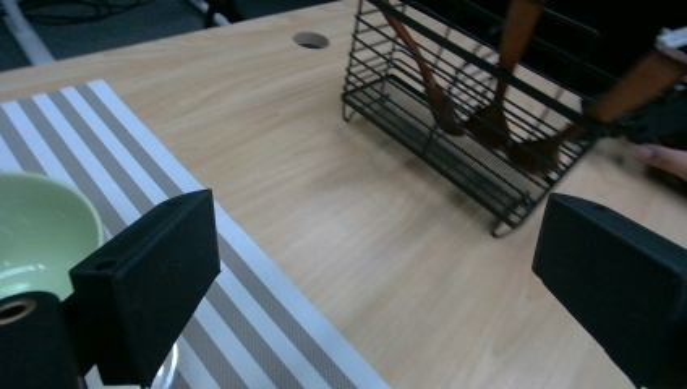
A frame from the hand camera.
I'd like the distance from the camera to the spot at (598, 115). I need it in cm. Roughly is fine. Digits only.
23
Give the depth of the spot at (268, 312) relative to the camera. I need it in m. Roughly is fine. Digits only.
0.23
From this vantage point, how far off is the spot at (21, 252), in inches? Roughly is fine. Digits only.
8
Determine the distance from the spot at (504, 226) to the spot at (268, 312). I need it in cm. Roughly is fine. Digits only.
22
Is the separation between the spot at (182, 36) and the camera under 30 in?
Yes.
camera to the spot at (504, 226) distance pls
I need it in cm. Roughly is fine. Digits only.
31
